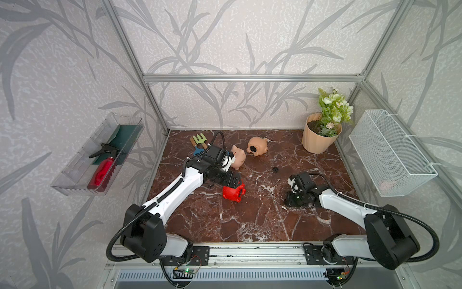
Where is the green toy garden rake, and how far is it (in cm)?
(202, 139), 115.8 cm
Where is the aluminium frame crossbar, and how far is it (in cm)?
(342, 77), 95.2 cm
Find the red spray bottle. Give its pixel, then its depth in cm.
(100, 178), 58.0 cm
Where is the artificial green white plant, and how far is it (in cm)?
(336, 110), 88.8 cm
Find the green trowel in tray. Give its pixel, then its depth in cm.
(121, 139), 75.7 cm
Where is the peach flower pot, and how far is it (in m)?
(312, 141), 0.995 m
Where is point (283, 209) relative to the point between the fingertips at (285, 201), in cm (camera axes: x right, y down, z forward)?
-1.3, 3.9, -1.3
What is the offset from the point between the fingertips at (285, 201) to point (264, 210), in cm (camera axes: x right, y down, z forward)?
-10.6, 4.0, -1.7
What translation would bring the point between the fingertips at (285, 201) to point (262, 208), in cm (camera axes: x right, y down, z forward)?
-11.3, 3.2, -1.2
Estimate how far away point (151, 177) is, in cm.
105.0
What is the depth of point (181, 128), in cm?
126.3
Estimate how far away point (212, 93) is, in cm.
106.0
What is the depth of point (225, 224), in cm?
84.0
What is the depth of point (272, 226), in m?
0.828
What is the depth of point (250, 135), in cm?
120.2
